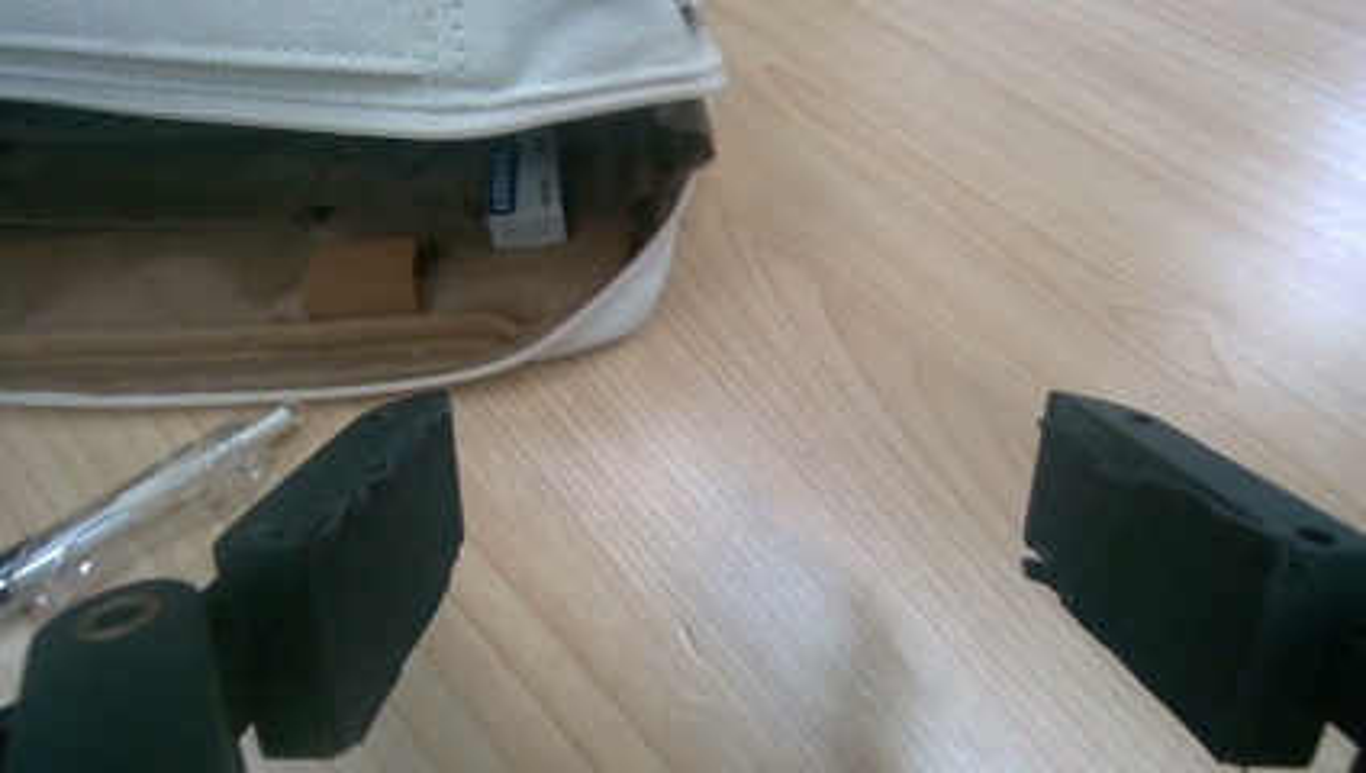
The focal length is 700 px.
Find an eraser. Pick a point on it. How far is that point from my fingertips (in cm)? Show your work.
Where the fingertips would meet: pixel (737, 426), depth ≈ 11.2 cm
Eraser: pixel (526, 191), depth ≈ 17.0 cm
Forward = object depth − fingertip depth = 17.0 − 11.2 = 5.8 cm
Right of the fingertips ≈ -4.6 cm
Down from the fingertips ≈ -5.4 cm
Distance = √(forward² + right² + down²) = √(5.8² + (-4.6)² + (-5.4)²) = 9.2 cm
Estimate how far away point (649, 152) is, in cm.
17.7
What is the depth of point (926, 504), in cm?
15.2
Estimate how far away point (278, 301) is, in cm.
16.9
